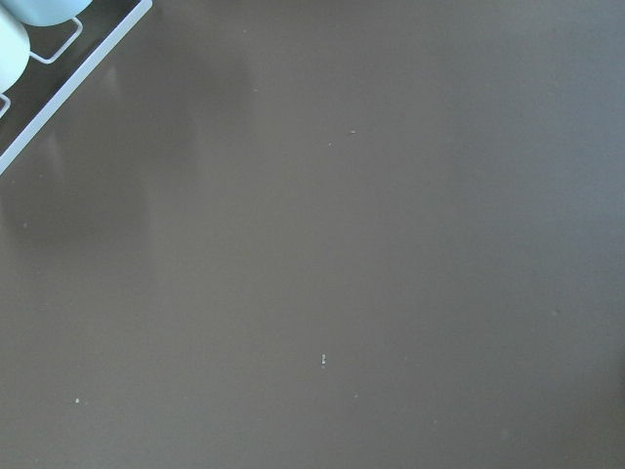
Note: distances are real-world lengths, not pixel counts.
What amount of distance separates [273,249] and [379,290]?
0.311ft

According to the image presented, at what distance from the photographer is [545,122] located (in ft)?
1.27

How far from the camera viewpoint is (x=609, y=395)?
1.256 feet

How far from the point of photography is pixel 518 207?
1.264 feet

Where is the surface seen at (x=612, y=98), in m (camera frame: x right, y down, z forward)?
(0.258, -0.120, 0.389)

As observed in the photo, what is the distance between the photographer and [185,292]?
1.236ft

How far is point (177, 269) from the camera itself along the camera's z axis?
37.7 centimetres

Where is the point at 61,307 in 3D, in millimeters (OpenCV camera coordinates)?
(-208, 58, 374)

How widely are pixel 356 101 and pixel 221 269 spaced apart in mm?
182

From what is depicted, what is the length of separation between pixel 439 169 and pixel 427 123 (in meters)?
0.04

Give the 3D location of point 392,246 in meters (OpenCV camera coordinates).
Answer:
(0.067, 0.008, 0.382)

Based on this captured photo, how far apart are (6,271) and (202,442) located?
215 millimetres

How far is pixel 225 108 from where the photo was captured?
1.252ft

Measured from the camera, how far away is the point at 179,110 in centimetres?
38.1

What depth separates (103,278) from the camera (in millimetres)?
376

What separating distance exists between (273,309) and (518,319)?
20.6cm

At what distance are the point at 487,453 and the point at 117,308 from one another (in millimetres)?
331

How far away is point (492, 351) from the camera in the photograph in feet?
1.25
